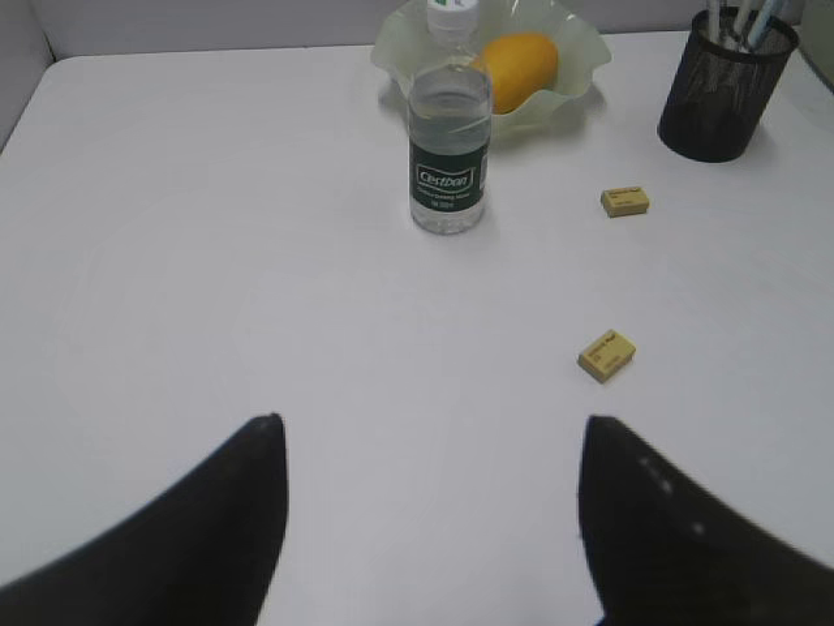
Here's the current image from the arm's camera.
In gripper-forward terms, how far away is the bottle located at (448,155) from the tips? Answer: Close to 334 millimeters.
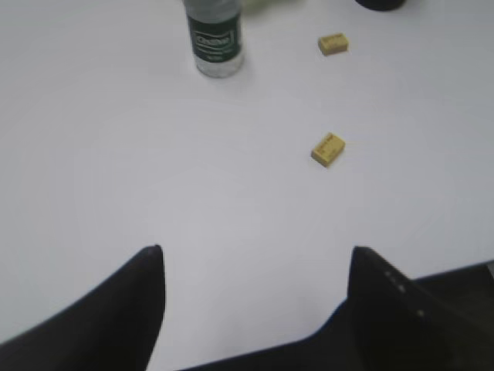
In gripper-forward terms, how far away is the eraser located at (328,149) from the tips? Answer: Close to 256 millimeters.
